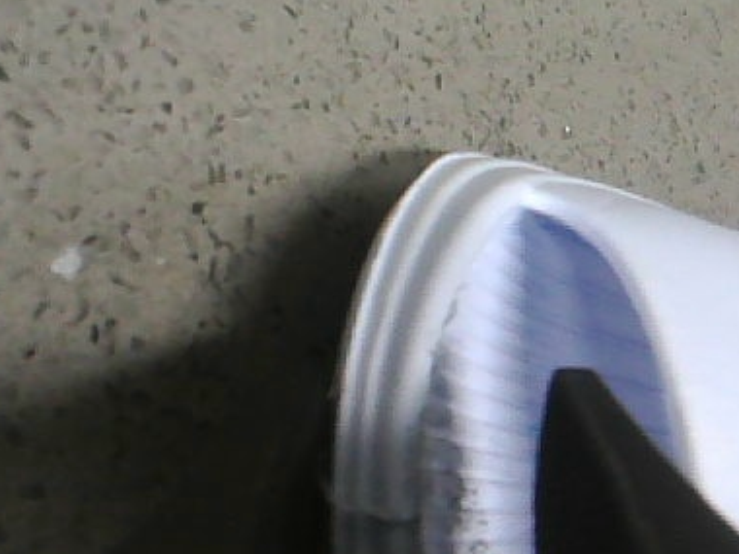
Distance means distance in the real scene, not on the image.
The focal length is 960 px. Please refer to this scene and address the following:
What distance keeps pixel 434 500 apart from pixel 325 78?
0.237ft

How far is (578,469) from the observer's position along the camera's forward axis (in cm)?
9.5

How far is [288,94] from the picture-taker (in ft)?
0.510

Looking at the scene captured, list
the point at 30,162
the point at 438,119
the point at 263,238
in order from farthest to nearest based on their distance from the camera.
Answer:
the point at 438,119, the point at 263,238, the point at 30,162

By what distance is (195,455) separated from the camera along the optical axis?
0.437 ft

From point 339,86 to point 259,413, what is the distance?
0.262 ft

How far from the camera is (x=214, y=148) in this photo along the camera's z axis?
14.3 cm

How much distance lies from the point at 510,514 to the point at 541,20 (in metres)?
0.120

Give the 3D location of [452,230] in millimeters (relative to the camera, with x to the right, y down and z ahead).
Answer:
(12, -7, 135)

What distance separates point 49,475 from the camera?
0.391ft

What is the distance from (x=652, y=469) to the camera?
9.0 centimetres

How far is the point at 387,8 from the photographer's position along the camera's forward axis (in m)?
0.177

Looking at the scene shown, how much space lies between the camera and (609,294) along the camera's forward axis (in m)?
0.147

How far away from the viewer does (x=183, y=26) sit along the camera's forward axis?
0.142m

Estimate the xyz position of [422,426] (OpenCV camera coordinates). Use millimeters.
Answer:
(7, 18, 122)

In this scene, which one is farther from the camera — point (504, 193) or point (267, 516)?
point (504, 193)

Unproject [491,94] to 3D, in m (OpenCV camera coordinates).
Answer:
(0.025, -0.038, 0.196)

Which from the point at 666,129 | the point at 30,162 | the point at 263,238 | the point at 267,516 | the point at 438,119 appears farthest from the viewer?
the point at 666,129

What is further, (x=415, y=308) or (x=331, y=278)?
(x=331, y=278)

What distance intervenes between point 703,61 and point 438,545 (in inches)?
7.89

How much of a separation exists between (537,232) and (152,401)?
0.064 meters

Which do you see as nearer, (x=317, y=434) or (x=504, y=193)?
(x=317, y=434)

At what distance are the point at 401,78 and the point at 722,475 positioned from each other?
0.087 m
